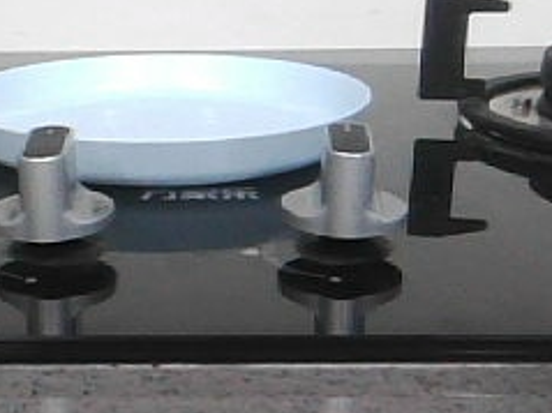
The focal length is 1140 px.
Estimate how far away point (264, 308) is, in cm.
85.8
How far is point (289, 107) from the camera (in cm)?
55.7
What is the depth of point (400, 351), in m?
0.310
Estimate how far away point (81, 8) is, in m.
0.779
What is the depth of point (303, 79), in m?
0.554
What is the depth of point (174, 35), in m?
0.783
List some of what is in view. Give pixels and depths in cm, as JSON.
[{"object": "black glass cooktop", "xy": [183, 275], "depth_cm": 85.2}]
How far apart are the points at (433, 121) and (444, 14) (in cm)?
28.2
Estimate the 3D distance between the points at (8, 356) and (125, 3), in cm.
52.3
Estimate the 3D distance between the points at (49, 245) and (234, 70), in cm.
25.3
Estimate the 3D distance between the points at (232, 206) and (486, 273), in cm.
44.8
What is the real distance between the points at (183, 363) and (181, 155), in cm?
13.5
